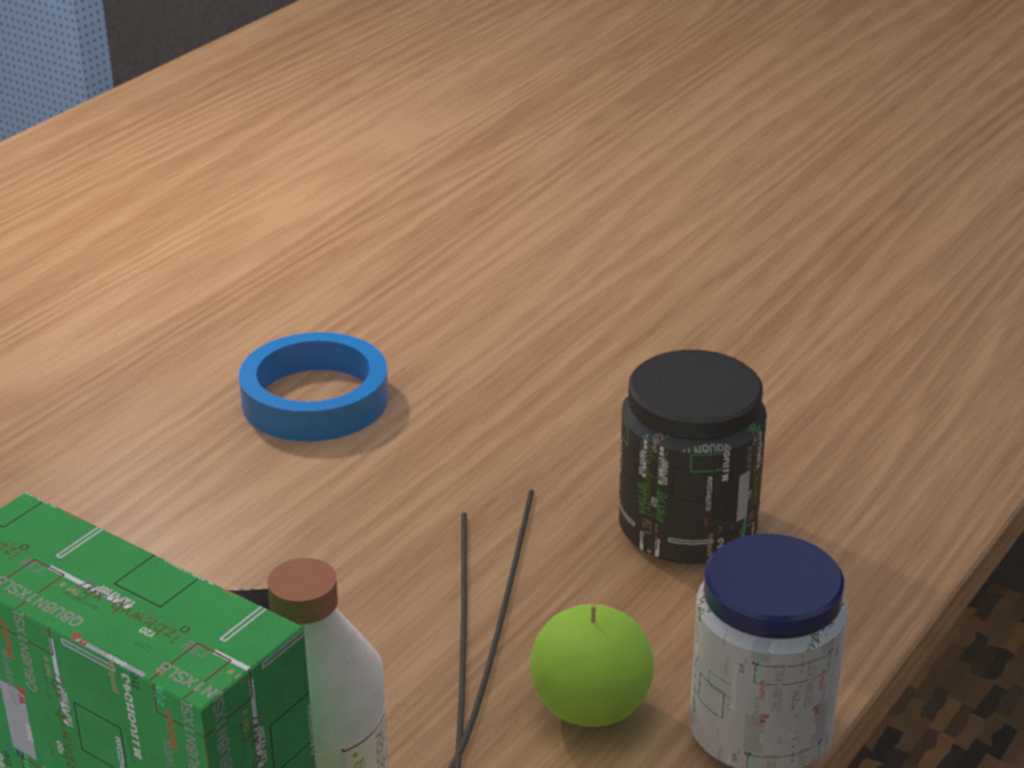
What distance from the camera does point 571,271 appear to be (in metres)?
1.40

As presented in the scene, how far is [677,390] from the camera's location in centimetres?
107.2

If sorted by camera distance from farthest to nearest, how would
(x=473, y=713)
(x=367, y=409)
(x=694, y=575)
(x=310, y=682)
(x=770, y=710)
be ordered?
1. (x=367, y=409)
2. (x=694, y=575)
3. (x=473, y=713)
4. (x=770, y=710)
5. (x=310, y=682)

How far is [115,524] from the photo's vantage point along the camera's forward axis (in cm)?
114.1

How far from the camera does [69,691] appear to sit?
0.74m

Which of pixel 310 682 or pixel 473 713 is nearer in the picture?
pixel 310 682

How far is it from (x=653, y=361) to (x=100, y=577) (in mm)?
438

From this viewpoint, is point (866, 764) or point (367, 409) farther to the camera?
point (866, 764)

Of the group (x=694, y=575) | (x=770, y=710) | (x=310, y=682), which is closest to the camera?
(x=310, y=682)

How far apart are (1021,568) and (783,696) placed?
1639 millimetres

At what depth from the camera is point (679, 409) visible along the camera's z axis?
1055 millimetres

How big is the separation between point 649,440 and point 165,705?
43.0 cm

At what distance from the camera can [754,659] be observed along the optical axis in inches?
35.88

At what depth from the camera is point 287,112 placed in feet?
5.41

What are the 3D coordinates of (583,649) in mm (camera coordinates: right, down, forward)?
(37, 137, 956)

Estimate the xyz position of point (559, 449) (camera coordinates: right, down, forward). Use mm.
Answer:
(31, 43, 1206)

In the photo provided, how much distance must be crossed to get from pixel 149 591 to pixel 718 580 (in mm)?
307

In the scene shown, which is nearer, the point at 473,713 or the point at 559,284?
the point at 473,713

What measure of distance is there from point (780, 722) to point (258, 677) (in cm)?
32.6

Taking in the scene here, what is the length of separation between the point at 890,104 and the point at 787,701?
86.1 cm

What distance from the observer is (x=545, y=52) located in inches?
69.31

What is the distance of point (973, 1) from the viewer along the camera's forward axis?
1.86m

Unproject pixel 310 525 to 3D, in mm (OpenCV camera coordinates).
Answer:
(-124, 87, 1139)
